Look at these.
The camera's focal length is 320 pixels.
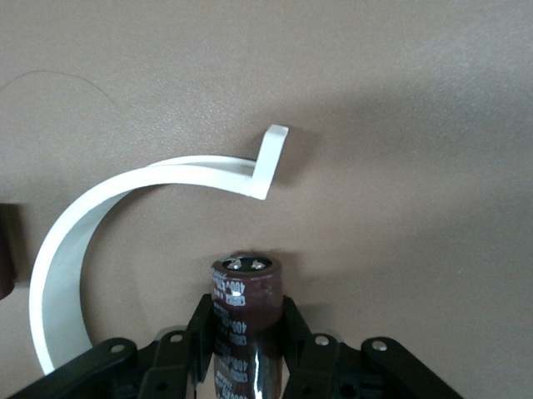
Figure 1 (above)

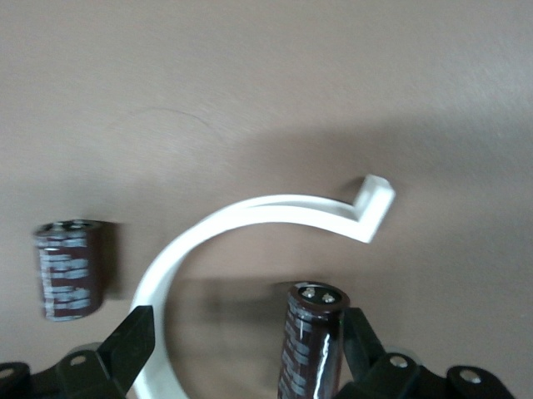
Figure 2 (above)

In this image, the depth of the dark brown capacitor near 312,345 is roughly 14.2 centimetres.
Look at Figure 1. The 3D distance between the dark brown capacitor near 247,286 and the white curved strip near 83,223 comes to 7.8 centimetres.
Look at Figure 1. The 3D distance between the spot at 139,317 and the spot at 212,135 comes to 10.3 centimetres.
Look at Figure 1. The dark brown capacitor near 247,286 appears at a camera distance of 12.6 centimetres.
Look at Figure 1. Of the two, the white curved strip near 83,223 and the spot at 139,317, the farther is the spot at 139,317.
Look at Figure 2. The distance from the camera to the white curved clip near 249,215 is 14.1 centimetres.
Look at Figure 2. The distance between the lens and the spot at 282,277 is 17.2 centimetres.
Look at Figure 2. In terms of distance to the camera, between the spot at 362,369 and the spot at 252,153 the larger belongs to the spot at 252,153.
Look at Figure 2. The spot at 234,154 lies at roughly 16.3 centimetres from the camera.
